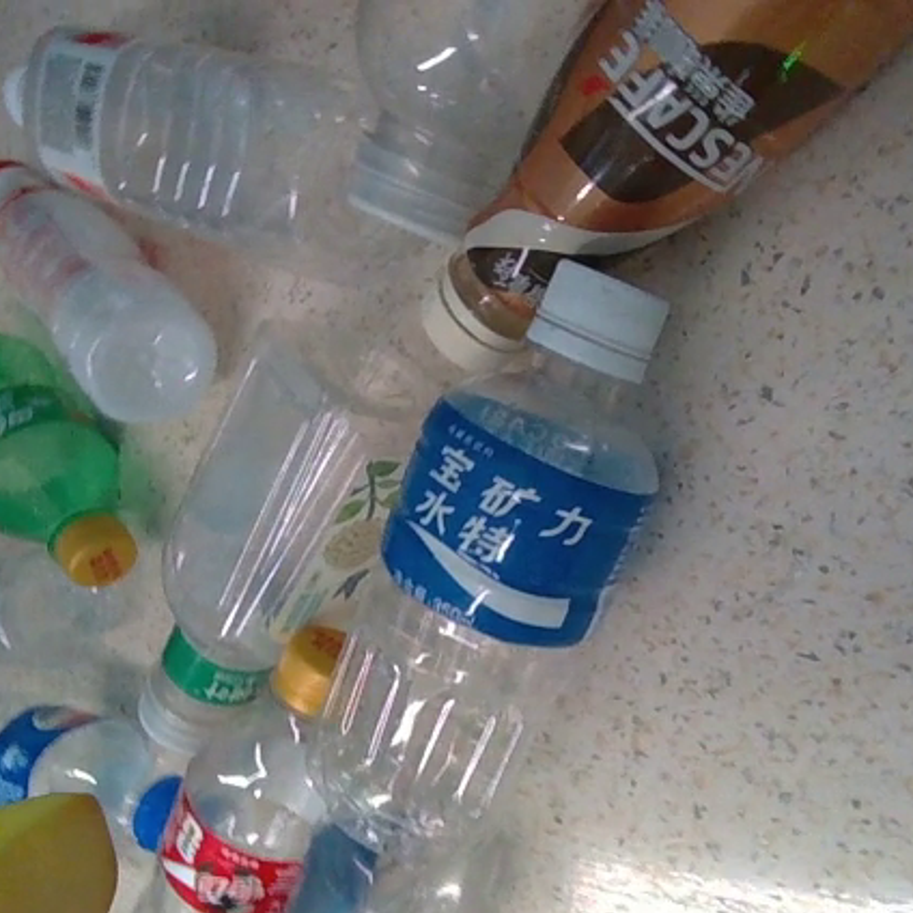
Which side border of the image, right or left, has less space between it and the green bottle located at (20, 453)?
Left
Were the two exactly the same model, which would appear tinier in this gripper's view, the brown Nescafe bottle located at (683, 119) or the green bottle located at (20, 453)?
The green bottle
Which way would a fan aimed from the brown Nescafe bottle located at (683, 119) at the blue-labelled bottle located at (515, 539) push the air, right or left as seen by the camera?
Left
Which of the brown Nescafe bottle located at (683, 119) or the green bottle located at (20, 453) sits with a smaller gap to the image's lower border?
The green bottle
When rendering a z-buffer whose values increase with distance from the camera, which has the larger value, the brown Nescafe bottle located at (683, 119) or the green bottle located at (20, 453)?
The green bottle
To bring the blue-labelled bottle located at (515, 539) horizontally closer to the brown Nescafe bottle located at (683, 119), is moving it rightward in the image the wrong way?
No
